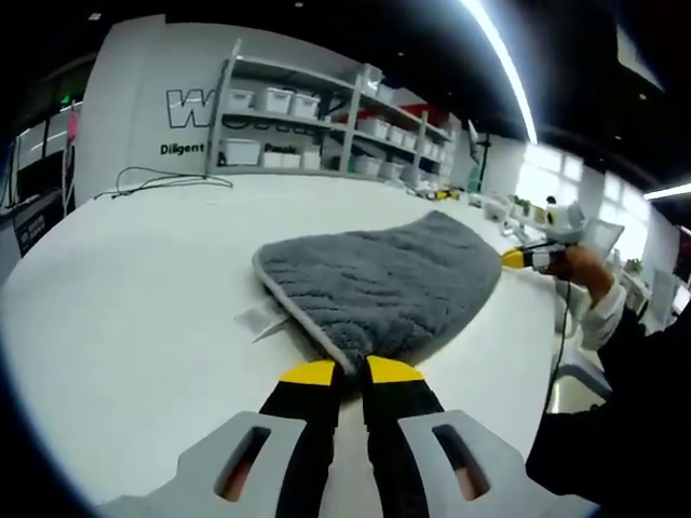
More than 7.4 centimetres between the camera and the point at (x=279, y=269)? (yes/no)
yes
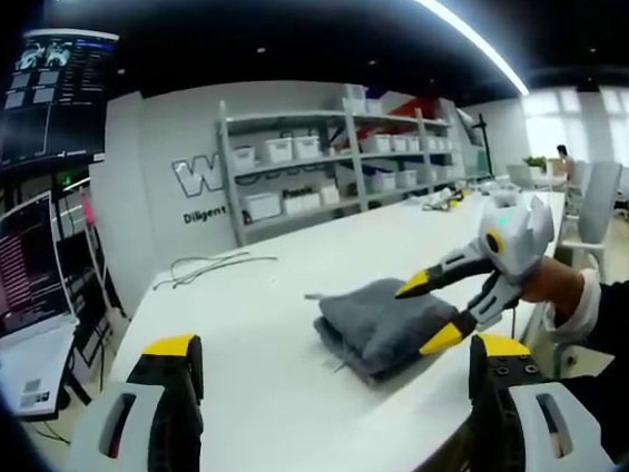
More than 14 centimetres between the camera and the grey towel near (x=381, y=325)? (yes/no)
yes
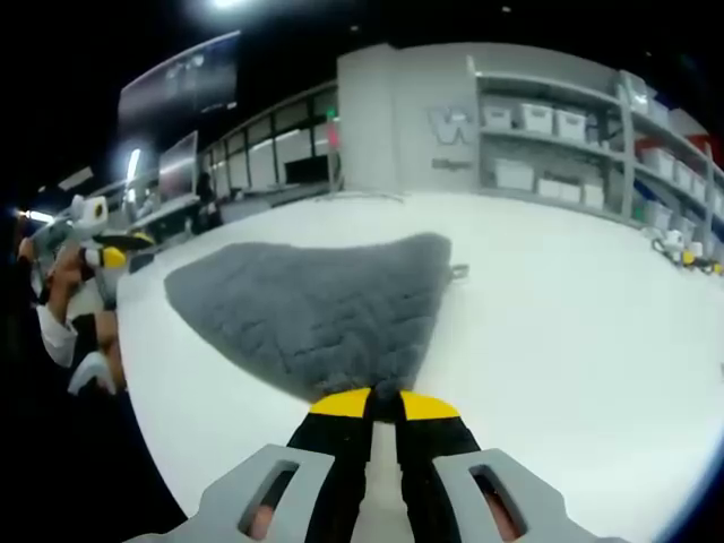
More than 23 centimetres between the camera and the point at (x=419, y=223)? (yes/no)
yes
